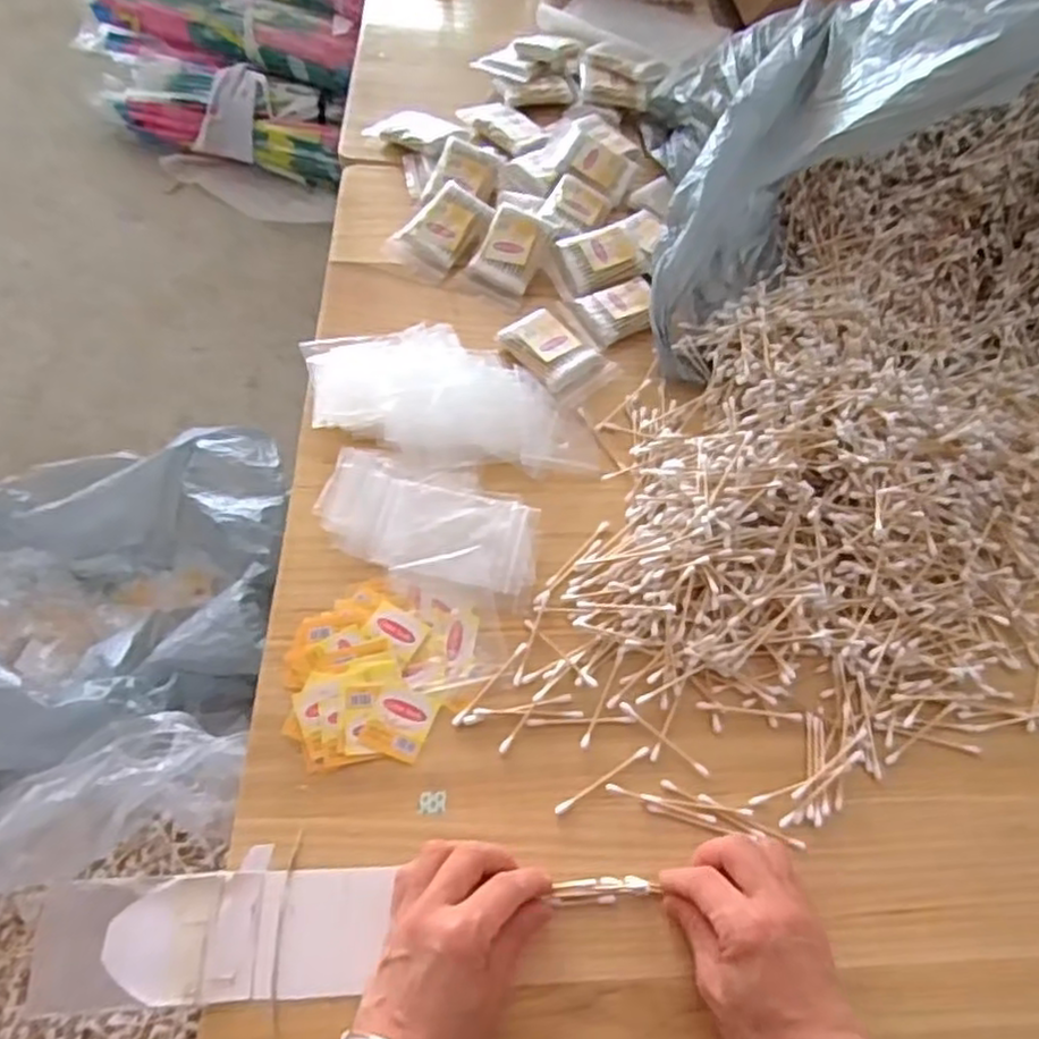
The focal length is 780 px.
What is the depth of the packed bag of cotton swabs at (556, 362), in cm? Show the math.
Edges: (518, 319), (597, 388)
True size: about 8.7 cm
Apparent size = sqrt((597 - 518)^2 + (388 - 319)^2) = 105 px
Distance from the camera = focal length * true size / apparent size = 780 * 8.7 / 105 = 64.6 cm
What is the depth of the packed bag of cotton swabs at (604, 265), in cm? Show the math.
Edges: (558, 272), (640, 245)
True size: about 7.7 cm
Apparent size = sqrt((640 - 558)^2 + (272 - 245)^2) = 86 px
Distance from the camera = focal length * true size / apparent size = 780 * 7.7 / 86 = 69.8 cm
